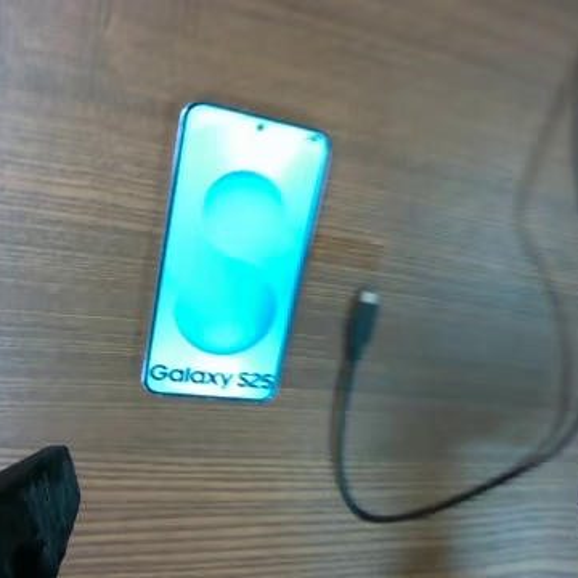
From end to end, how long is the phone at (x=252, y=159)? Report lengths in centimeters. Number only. 14.5
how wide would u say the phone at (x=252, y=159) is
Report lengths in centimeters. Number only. 6.9
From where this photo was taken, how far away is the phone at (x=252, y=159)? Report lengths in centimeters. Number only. 24.9
